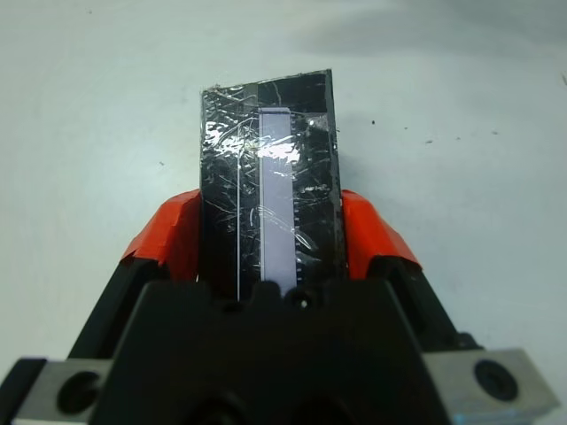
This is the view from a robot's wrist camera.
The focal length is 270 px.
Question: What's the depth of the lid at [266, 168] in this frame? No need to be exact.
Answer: 4 in

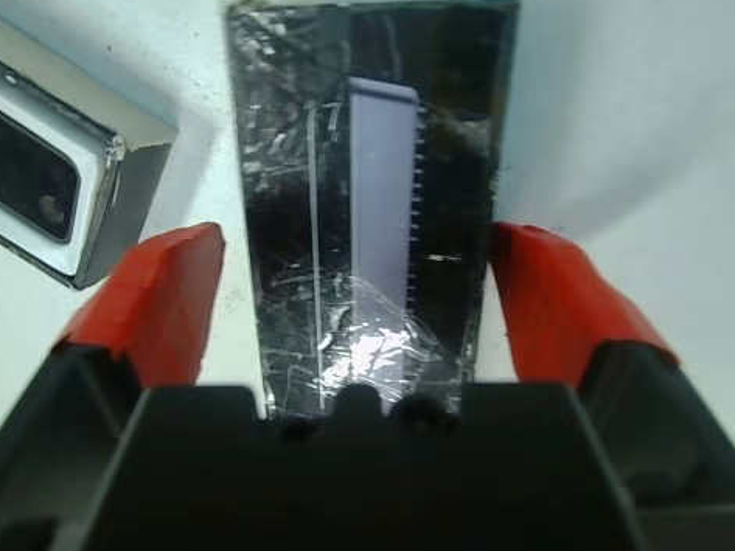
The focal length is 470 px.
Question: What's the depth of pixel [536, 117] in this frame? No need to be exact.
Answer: 4 in

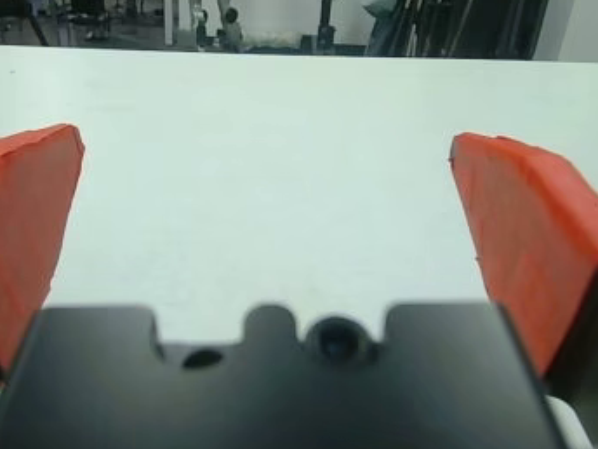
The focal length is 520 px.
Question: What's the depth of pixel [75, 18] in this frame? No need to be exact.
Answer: 137 in

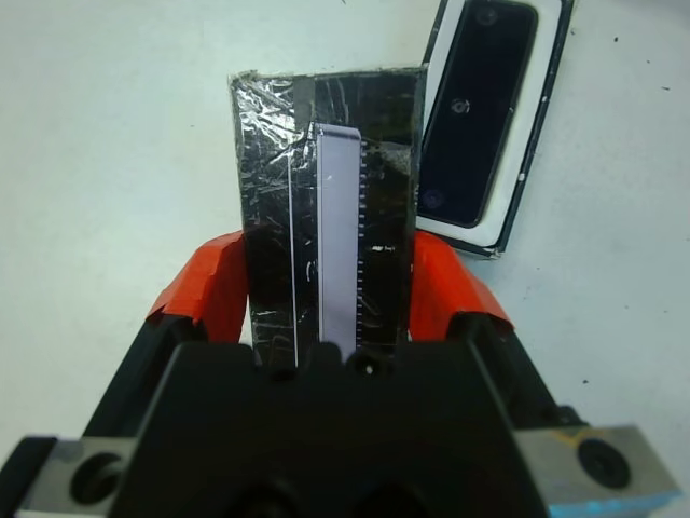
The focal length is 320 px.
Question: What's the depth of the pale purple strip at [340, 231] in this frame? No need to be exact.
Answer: 4 in

